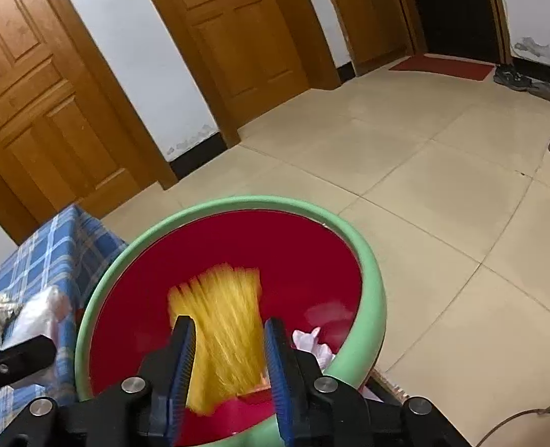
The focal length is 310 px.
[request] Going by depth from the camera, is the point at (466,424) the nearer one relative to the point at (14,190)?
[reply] yes
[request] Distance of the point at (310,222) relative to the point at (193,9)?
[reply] roughly 186.2 centimeters
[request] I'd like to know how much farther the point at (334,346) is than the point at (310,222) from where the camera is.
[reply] roughly 8.9 centimeters
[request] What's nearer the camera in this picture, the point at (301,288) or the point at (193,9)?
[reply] the point at (301,288)
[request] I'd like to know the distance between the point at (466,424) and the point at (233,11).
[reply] roughly 220.8 centimeters
